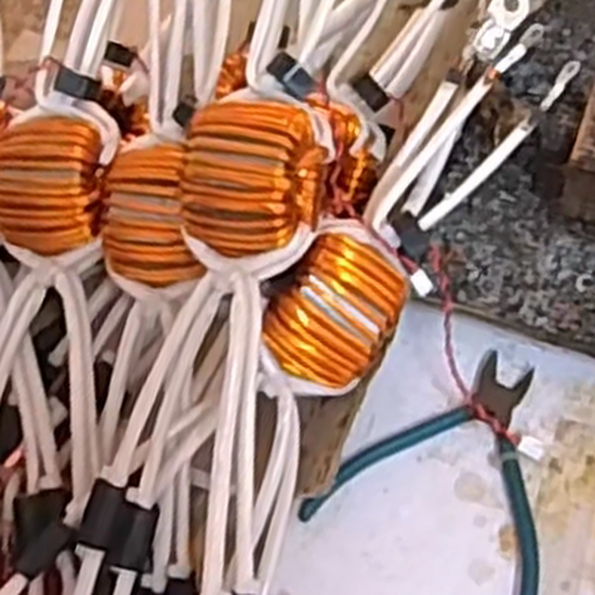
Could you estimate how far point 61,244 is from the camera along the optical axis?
1.982ft

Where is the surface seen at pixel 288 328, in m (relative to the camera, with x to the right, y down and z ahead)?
(-0.004, 0.016, 0.573)

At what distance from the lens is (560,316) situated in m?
0.624

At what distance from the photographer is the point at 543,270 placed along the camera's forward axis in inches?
25.36

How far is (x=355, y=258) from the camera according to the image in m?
0.582

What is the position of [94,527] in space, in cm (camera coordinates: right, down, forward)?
(-10.4, 11.6, 55.6)

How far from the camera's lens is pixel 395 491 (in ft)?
1.903

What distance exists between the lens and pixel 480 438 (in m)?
0.595

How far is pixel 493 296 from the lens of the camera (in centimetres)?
63.7

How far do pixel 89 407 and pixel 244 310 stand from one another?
0.420 ft

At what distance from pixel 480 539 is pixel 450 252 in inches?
7.10

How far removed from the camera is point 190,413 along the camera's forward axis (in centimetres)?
58.9

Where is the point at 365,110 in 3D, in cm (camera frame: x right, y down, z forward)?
(4.4, -11.9, 65.0)

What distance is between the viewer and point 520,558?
0.551 meters
